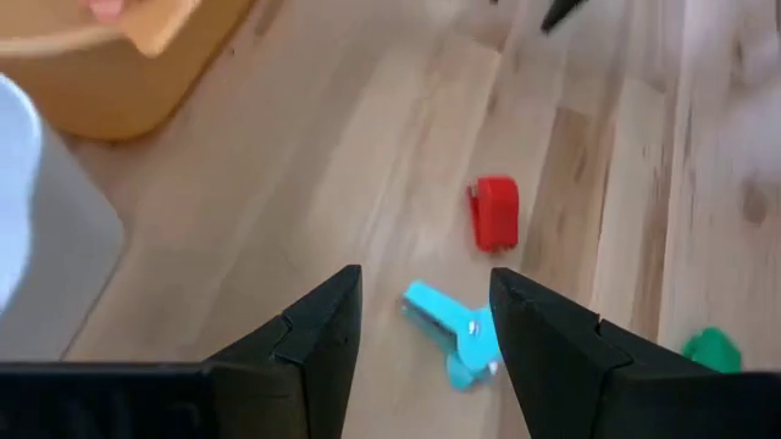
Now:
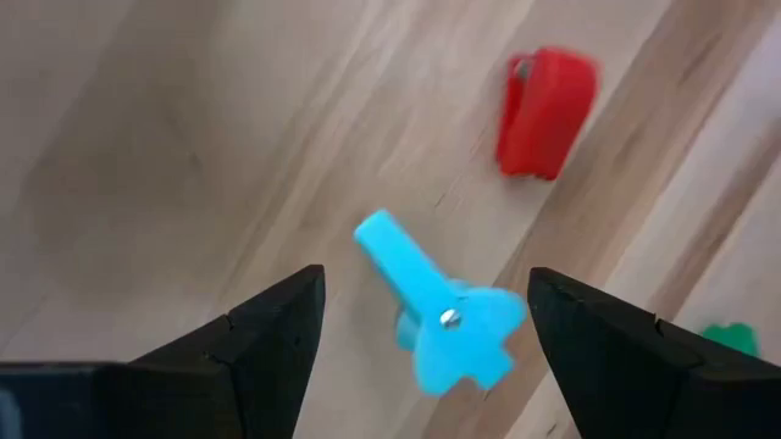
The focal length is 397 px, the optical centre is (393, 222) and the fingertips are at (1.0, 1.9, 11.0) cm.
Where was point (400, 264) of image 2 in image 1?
[435, 302]
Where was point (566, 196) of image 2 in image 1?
[533, 259]
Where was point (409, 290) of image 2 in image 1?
[444, 315]
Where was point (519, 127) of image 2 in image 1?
[483, 220]
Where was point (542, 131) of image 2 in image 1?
[495, 218]
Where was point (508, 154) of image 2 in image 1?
[482, 237]
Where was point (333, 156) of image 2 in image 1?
[380, 261]
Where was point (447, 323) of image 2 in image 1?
[473, 332]
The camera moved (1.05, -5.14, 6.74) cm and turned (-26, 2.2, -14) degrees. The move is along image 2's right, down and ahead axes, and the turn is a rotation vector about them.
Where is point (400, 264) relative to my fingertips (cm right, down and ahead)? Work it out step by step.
In image 1: (435, 302)
Lens distortion: small
Without the rotation = (435, 302) rotated by (26, -2.2, 14) degrees = (421, 126)
Shift in y = 126 - 264 = -138 px
Pixels from centre = 126 - 222 = -96 px
Depth = (focal length * move down - pixels from centre * move ahead) / shift = (397 * (-5.14) - (-96) * 6.74) / (-138) = (-2040.58 - (-647.04)) / (-138) = -1393.54 / (-138) = 10.1 cm
Right of the camera = (x - centre x) * depth / focal length = (400 - 393) * 10.1 / 397 = 0.2 cm
Down from the camera = (y - centre y) * depth / focal length = (264 - 222) * 10.1 / 397 = 1.1 cm
From the fingertips = (right, down, depth) - fingertips = (0.2, 1.1, 10.1) - (1.0, 1.9, 11.0) = (-0.8, -0.8, -0.9) cm
Would closing now pinch that exact spot? maybe
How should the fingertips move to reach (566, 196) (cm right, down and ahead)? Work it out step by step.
In image 1: (533, 259)
Lens distortion: small
Without the rotation = (533, 259) rotated by (26, -2.2, 14) degrees = (531, 108)
Shift in y = 108 - 196 = -88 px
Pixels from centre = 108 - 222 = -114 px
Depth = (focal length * move down - pixels from centre * move ahead) / shift = (397 * (-5.14) - (-114) * 6.74) / (-88) = (-2040.58 - (-768.36)) / (-88) = -1272.22 / (-88) = 14.5 cm
Right of the camera = (x - centre x) * depth / focal length = (566 - 393) * 14.5 / 397 = 6.3 cm
Down from the camera = (y - centre y) * depth / focal length = (196 - 222) * 14.5 / 397 = -0.9 cm
From the fingertips = (right, down, depth) - fingertips = (6.3, -0.9, 14.5) - (1.0, 1.9, 11.0) = (5.3, -2.8, 3.5) cm
Would closing now pinch that exact spot? no
